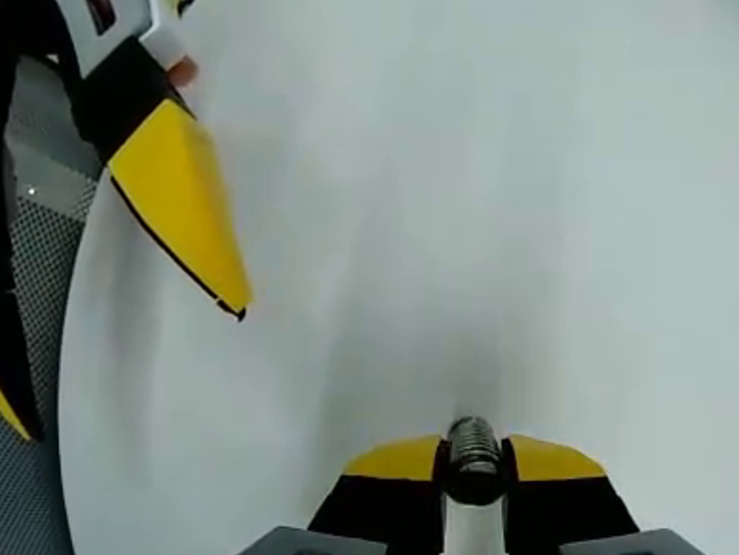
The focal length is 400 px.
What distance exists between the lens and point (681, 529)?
0.361ft

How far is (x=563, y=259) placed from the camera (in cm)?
14.5

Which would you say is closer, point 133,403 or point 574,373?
point 574,373

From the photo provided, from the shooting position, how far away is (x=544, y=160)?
15.4 centimetres

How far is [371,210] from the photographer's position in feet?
0.53

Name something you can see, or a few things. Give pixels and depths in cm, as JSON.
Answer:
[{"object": "small metal spring", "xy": [473, 460], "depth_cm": 9.5}]

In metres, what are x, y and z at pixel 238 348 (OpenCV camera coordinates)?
(-0.055, 0.029, 0.159)

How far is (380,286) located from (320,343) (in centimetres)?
3.2

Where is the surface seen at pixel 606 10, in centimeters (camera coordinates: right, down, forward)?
(12.9, -15.9, 16.8)

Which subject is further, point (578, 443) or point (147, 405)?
point (147, 405)

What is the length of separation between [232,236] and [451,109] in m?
0.12

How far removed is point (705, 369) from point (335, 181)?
17.9cm

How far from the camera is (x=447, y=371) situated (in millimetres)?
144

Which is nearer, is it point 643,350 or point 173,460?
point 643,350

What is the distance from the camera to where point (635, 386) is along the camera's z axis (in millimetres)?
129

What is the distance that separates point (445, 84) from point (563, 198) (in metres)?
0.08

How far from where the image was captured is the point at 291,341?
156 mm

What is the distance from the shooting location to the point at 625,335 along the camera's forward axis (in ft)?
0.44
